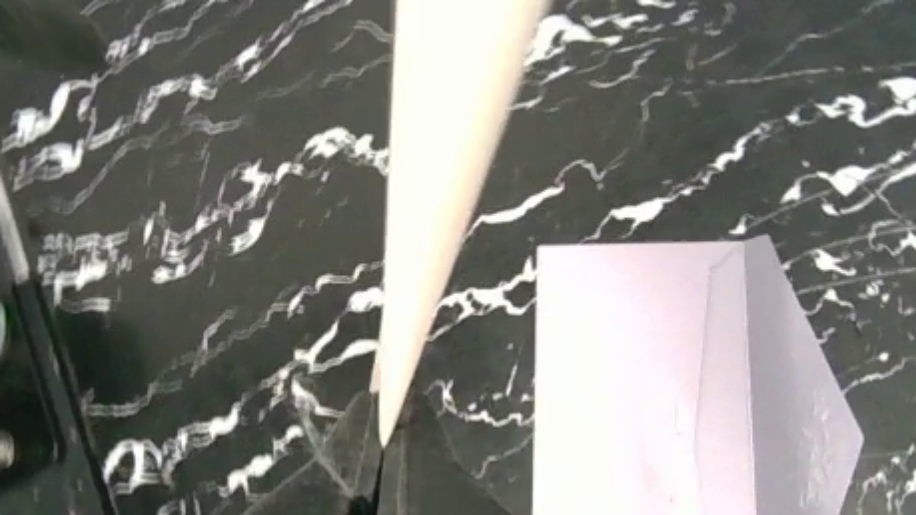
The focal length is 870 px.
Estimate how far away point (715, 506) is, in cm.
43.0
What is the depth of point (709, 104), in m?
0.490
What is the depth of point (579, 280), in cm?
47.7
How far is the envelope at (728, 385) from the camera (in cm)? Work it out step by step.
Real span ~ 15.2 cm
Edge pixels: (535, 384), (838, 387)
Span in pixels = sqrt((838 - 535)**2 + (387 - 384)**2) = 303 px
Distance = focal length * real span / span in pixels = 870 * 15.2 / 303 = 43.6 cm
